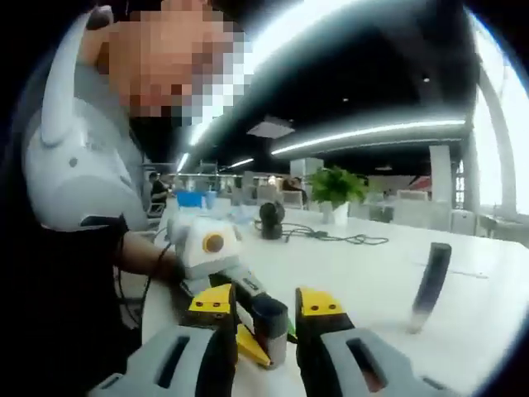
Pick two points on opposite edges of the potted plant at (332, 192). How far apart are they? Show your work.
Real size ≈ 25.3 cm
Opposite edges: (311, 176), (348, 204)
Size in the image = √((348 - 311)² + (204 - 176)²) = 46 px
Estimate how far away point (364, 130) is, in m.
3.341
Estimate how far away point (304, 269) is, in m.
0.386
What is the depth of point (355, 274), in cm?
34.4
